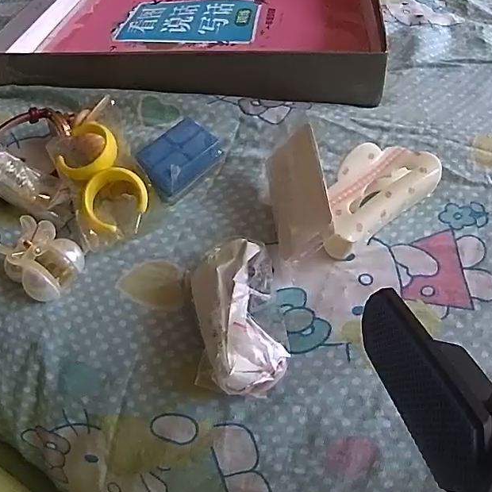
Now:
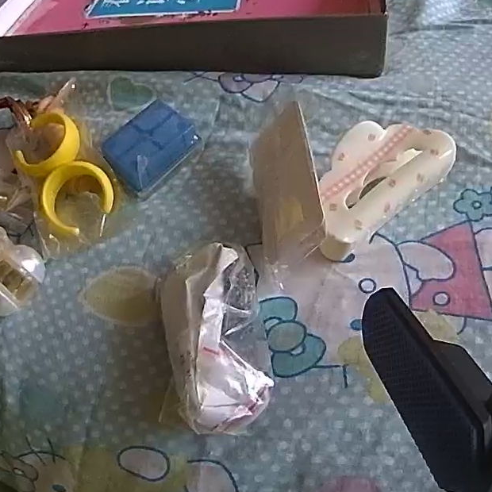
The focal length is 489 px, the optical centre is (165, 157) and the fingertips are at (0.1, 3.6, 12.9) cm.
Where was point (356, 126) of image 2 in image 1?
[357, 147]
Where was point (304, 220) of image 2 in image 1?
[313, 223]
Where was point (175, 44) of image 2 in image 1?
[198, 70]
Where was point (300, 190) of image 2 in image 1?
[311, 198]
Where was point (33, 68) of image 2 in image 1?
[66, 84]
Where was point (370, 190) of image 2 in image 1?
[369, 200]
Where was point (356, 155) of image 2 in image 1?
[357, 171]
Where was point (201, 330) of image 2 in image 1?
[231, 308]
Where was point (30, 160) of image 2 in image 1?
[71, 165]
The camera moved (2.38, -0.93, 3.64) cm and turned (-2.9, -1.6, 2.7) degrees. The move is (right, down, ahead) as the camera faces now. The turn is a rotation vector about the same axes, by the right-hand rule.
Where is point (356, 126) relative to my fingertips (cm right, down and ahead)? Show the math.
Match in image 1: (357, 147)
Lens distortion: too large to triangulate
Depth by eye ≈ 20.4 cm
Right of the camera ≈ 8.4 cm
Down from the camera ≈ -1.4 cm
From the fingertips = (right, down, depth) − fingertips = (8.4, -1.4, 20.4) − (0.1, 3.6, 12.9) = (8.3, -5.0, 7.5) cm
Would the fingertips close on that exact spot? no
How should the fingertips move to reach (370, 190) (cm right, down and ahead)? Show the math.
Match in image 1: (369, 200)
Lens distortion: significant, but it mostly cancels in the depth
With the camera's turn undone = (369, 200) rotated by (2.9, 1.6, -2.7) degrees = (386, 165)
Shift in y = 165 − 190 = -25 px
Pixels from centre = 165 − 157 = 8 px
Depth = (focal length × move down − pixels from centre × move ahead) / shift = (489 × (-0.93) − 8 × 3.64) / (-25) = (-454.77 − 29.12) / (-25) = -483.89 / (-25) = 19.4 cm
Right of the camera ≈ 8.7 cm
Down from the camera ≈ 1.4 cm
From the fingertips = (right, down, depth) − fingertips = (8.7, 1.4, 19.4) − (0.1, 3.6, 12.9) = (8.6, -2.2, 6.5) cm
Would the fingertips close on that exact spot? no
